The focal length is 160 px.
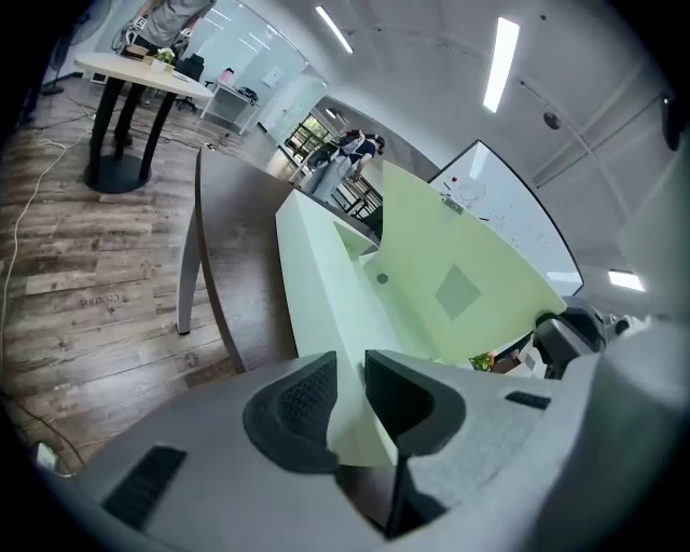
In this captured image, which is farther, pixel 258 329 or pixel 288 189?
pixel 288 189

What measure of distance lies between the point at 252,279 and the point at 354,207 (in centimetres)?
315.3

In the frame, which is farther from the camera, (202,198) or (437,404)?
(202,198)

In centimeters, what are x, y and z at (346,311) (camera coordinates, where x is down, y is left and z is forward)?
(3.2, 0.1, 13.1)

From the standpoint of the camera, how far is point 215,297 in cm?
10.8

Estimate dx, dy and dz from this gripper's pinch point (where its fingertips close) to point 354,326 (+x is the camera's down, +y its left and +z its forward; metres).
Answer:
(-0.008, 0.003, 0.021)

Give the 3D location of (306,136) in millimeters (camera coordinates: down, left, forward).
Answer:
(-3870, 1168, 3780)

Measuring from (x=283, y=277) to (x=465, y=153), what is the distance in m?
1.272

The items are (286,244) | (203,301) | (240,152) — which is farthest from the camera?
(240,152)

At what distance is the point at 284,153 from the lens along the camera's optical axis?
3.756 metres

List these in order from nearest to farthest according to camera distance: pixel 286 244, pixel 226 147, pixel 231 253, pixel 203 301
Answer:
pixel 231 253
pixel 286 244
pixel 203 301
pixel 226 147

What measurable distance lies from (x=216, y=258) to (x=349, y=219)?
584 millimetres

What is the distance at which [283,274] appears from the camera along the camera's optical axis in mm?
171

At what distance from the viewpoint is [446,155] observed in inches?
90.53

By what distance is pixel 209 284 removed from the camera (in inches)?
4.45

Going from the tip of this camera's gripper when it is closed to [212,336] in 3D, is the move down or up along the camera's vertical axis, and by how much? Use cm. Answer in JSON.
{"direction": "down", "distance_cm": 26.1}

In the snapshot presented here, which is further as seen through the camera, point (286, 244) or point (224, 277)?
point (286, 244)

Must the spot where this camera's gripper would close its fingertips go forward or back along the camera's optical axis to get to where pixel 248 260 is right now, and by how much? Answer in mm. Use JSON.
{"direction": "forward", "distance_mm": 39}

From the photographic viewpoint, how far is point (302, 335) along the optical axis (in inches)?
5.03

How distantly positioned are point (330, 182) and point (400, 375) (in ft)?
7.392

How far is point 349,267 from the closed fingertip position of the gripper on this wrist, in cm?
9.1

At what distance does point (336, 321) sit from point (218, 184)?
240mm

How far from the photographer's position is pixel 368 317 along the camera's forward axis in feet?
0.475

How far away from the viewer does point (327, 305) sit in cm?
11.9

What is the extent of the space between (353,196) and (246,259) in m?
3.506

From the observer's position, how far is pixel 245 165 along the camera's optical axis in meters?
0.265

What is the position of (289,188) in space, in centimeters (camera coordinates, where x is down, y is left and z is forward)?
(-20.9, 14.5, 36.6)
